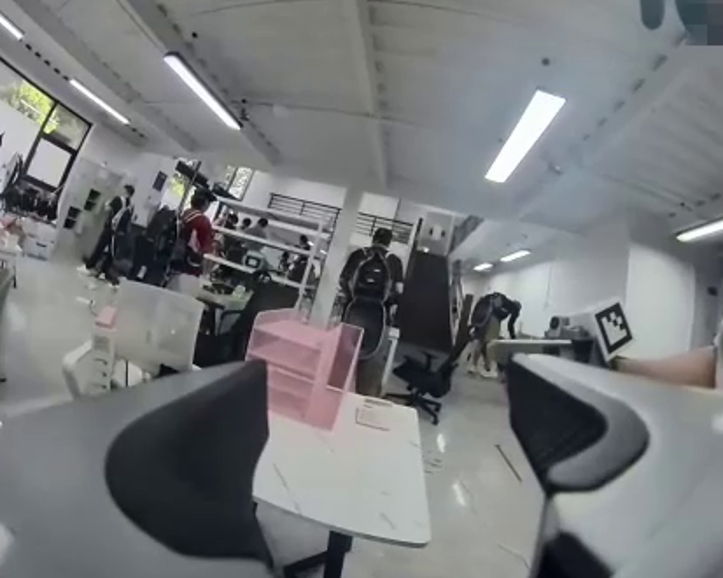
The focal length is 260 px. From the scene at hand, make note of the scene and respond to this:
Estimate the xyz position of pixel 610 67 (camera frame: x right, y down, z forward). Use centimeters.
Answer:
(159.5, -134.8, 86.7)

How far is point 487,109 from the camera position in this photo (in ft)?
5.685

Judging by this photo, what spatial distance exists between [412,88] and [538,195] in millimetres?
2000

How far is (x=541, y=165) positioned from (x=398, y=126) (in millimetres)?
1623

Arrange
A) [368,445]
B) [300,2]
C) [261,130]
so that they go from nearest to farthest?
[368,445] → [300,2] → [261,130]

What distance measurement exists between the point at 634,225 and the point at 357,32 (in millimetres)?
3656

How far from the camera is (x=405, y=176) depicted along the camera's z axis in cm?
346.5

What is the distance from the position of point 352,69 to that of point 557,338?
7.883ft

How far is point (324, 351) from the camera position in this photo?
81.3cm

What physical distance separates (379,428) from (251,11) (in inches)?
106.12

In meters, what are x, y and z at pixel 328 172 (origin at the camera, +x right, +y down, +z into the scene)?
(-0.546, -1.785, 3.819)

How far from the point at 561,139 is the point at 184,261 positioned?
3.714 meters

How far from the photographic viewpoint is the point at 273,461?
0.581m

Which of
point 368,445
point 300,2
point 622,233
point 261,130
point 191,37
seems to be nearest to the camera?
point 368,445

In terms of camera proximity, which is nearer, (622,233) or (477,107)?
(477,107)

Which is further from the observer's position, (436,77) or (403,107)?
(403,107)

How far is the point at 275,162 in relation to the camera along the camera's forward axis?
388.6cm

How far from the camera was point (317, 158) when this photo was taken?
3672 mm

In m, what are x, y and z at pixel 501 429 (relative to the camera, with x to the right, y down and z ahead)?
(1.498, 1.638, 2.635)

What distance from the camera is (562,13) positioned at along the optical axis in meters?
0.701

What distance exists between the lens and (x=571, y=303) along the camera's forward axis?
10.777ft

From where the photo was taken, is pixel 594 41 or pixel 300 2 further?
pixel 300 2

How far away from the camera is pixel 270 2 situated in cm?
116.6
